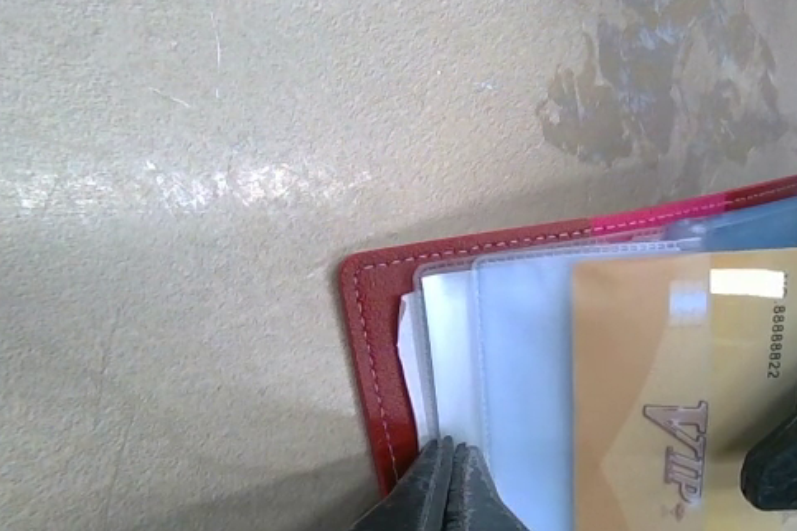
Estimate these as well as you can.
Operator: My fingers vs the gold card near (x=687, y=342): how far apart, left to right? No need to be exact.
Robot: 2 inches to the right.
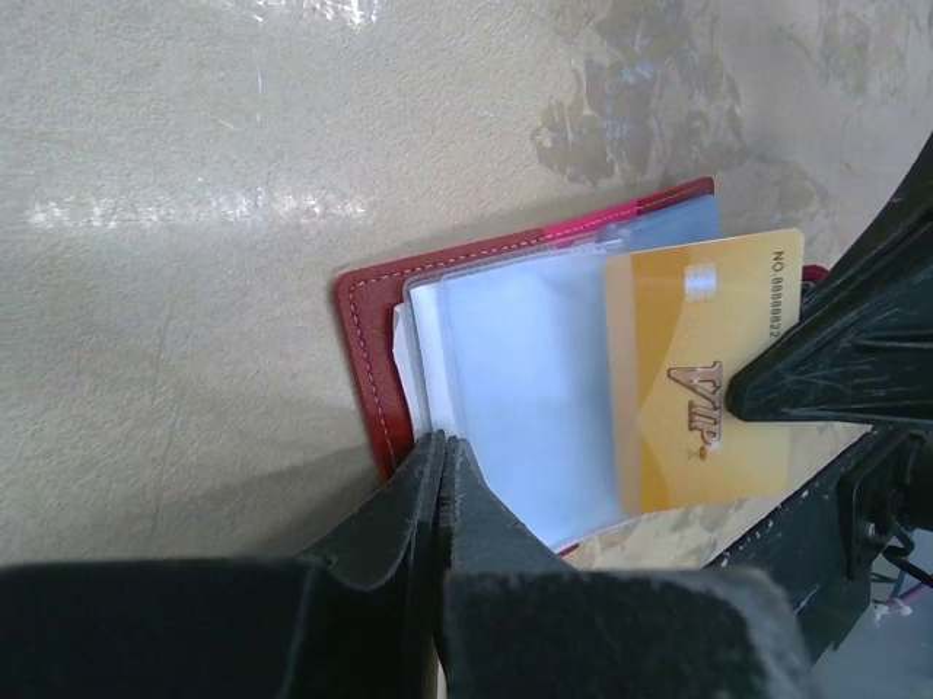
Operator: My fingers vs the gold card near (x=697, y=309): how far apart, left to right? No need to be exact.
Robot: 3 inches to the right.
